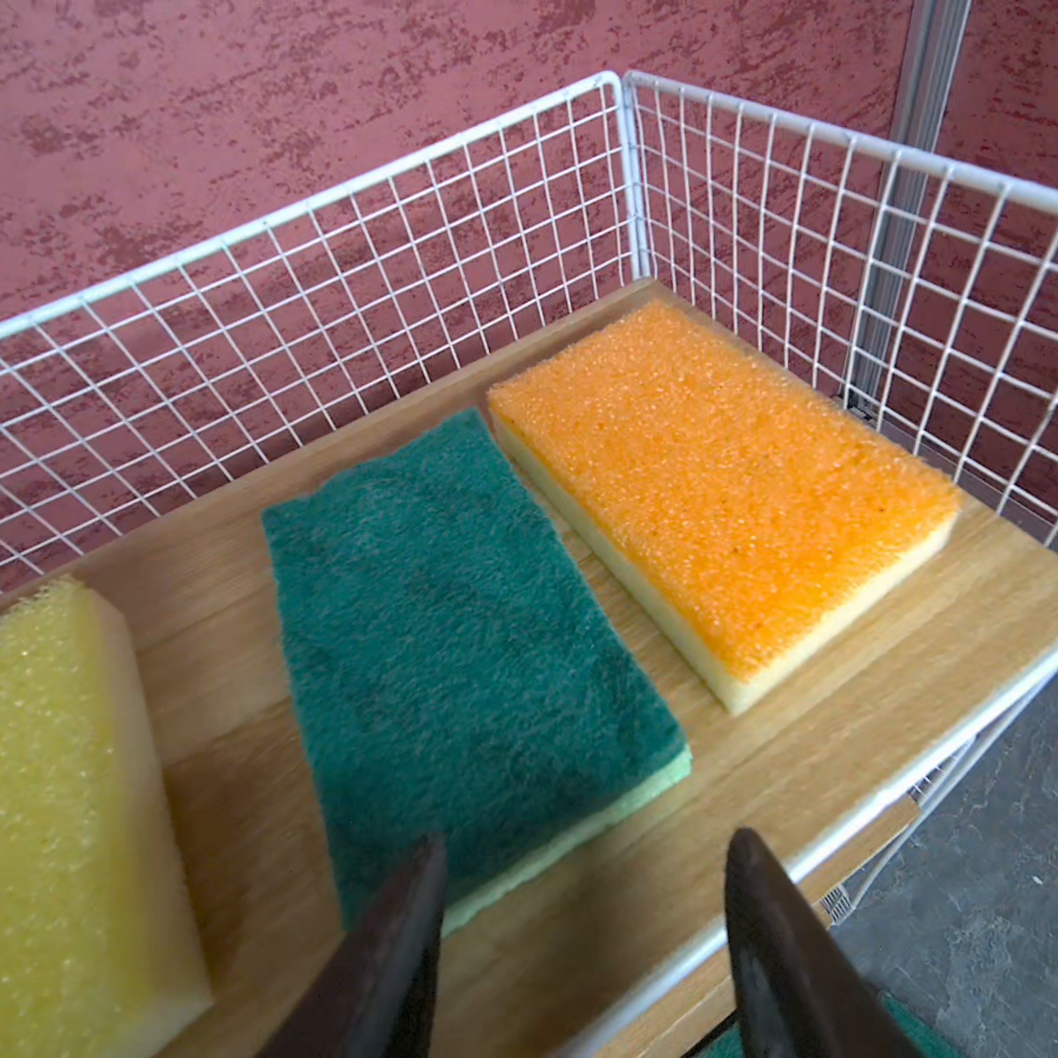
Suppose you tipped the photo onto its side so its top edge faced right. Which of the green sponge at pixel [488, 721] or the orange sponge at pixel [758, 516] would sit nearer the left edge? the green sponge
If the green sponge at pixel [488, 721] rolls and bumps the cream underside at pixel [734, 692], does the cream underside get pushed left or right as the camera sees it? right
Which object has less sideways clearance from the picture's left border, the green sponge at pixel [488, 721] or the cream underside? the green sponge
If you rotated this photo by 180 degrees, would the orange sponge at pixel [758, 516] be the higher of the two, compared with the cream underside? no
